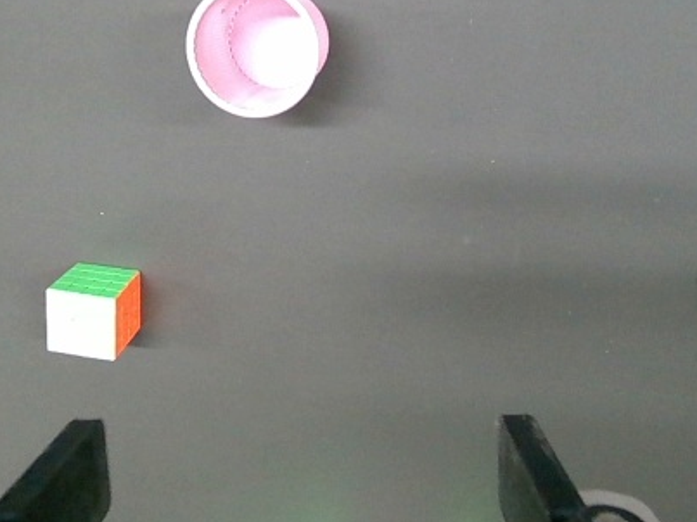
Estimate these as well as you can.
Left or right of the gripper: the pale pink cup?
[a] left
[b] right
[a] left
Measured only along the gripper's pointing direction, how far away from the fingertips is the pale pink cup?
[a] 31.4 inches
[b] 15.0 inches
[b] 15.0 inches
Check the wrist cam and decide if the hand goes up or down to aim at the pale pink cup.
[a] up
[b] down
[a] up
